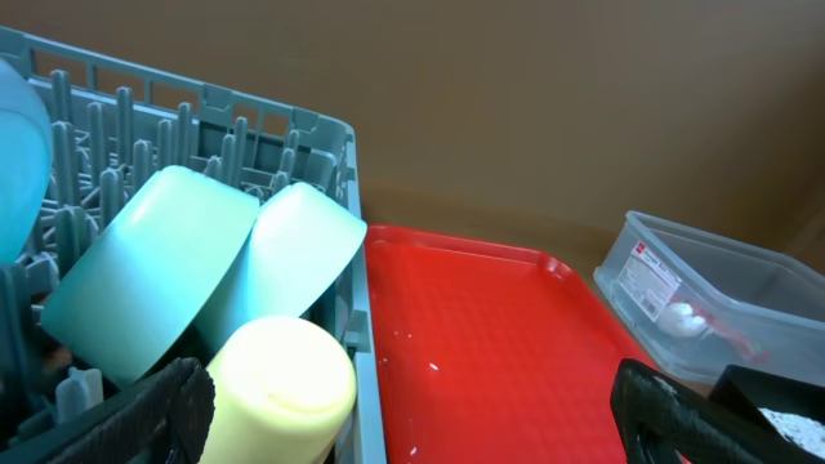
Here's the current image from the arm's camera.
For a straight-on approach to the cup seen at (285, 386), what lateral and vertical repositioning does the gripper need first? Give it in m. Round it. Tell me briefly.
Go 0.05 metres left and 0.05 metres down.
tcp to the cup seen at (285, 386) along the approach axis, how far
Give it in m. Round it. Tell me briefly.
0.04 metres along the approach axis.
